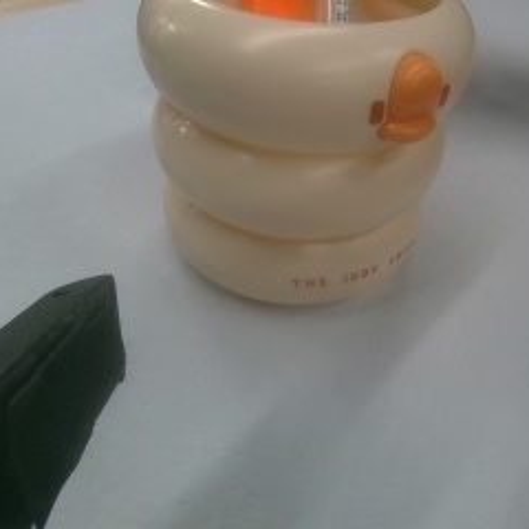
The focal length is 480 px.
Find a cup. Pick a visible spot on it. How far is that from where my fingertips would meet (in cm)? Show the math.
Where the fingertips would meet: pixel (327, 296), depth ≈ 11.4 cm
Cup: pixel (305, 144), depth ≈ 12.3 cm
Ahead = object depth - fingertip depth = 12.3 - 11.4 = 0.9 cm
Right of the fingertips ≈ -0.5 cm
Down from the fingertips ≈ -3.9 cm
Distance = sqrt(ahead^2 + right^2 + down^2) = sqrt(0.9^2 + (-0.5)^2 + (-3.9)^2) = 4.0 cm
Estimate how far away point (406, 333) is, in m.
0.176
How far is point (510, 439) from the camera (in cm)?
15.0
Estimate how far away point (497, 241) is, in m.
0.215
